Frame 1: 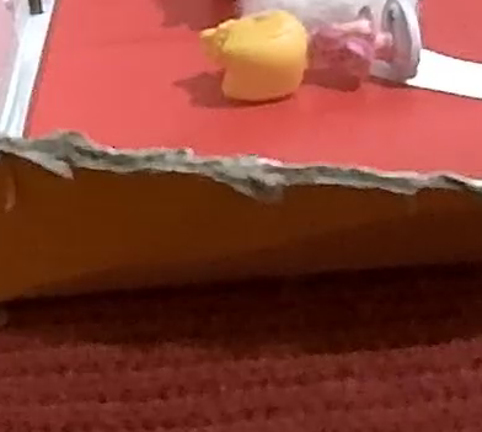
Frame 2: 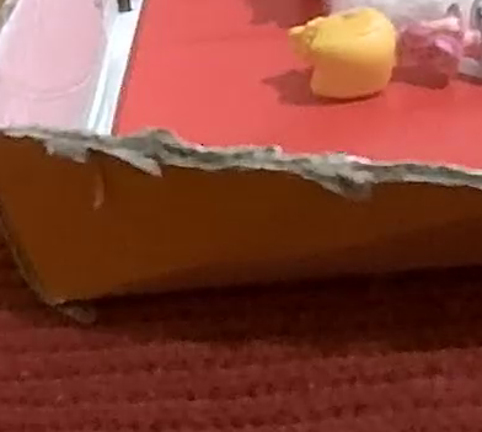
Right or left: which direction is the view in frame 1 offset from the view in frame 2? Right
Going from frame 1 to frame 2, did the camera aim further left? Yes
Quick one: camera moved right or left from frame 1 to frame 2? Left
